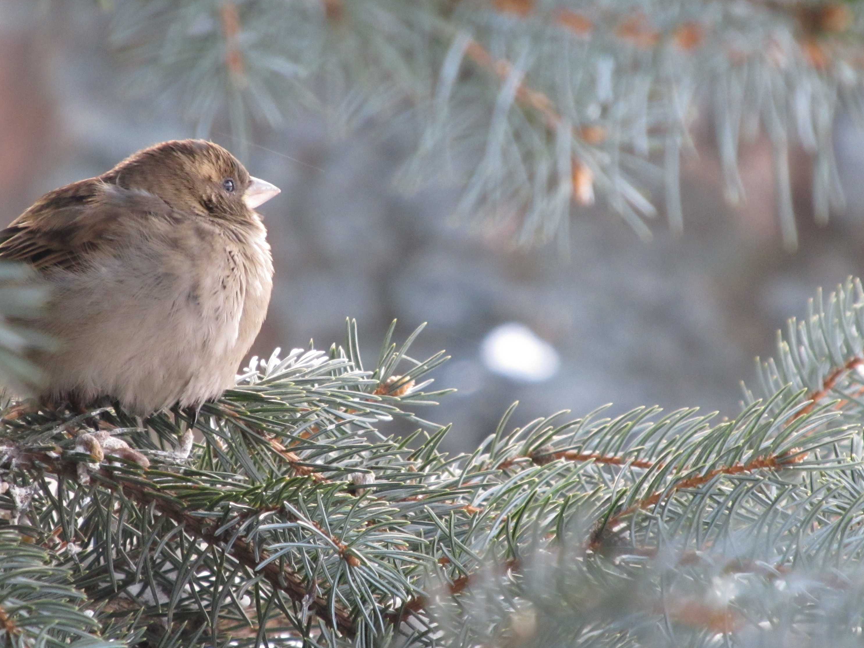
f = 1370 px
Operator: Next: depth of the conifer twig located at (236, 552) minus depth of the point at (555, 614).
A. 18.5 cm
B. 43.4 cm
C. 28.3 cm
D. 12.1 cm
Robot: D
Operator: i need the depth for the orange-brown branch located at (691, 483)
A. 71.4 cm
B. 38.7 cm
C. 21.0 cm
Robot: B
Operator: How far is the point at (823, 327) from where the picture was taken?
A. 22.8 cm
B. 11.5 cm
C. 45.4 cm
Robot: C
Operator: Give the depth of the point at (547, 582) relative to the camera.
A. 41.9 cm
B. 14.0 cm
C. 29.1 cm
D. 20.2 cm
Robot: C
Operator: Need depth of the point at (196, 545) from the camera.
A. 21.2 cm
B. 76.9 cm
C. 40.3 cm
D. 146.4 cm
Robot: C
